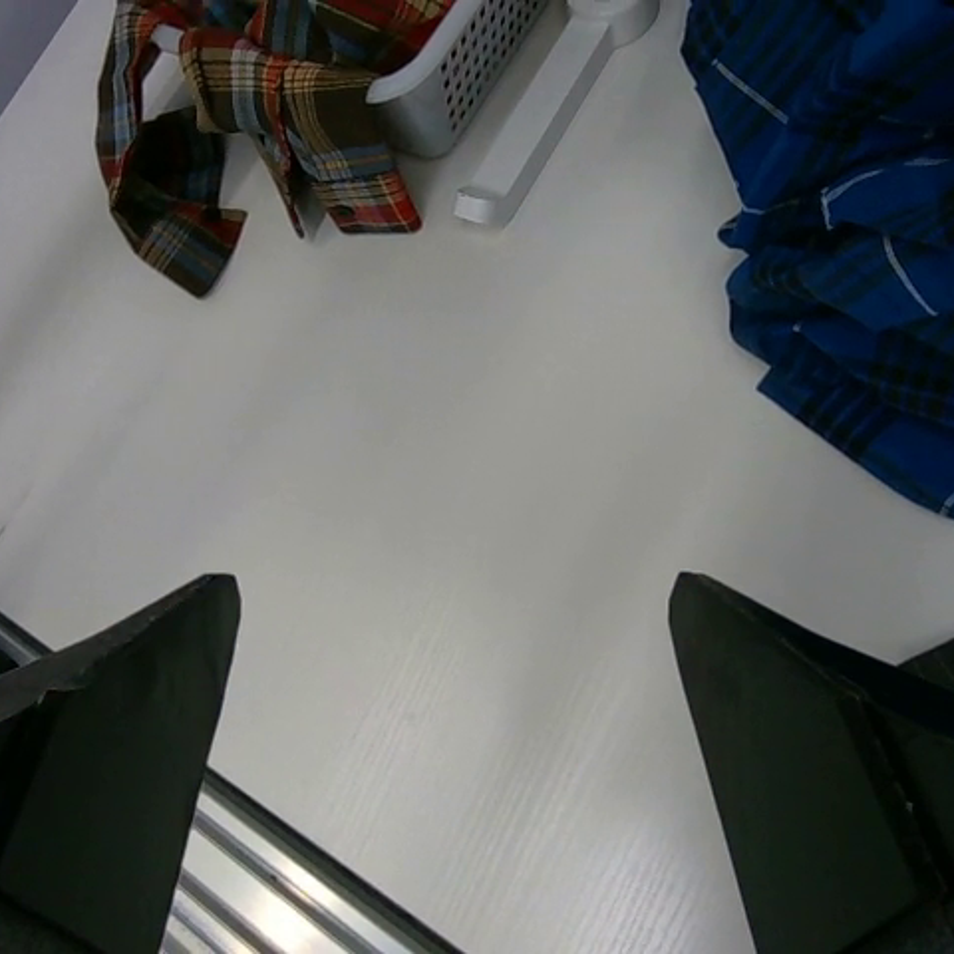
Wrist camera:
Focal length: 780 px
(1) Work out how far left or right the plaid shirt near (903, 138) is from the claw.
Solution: Right by 16.5 cm.
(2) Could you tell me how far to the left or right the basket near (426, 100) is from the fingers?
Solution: Left by 1.6 cm.
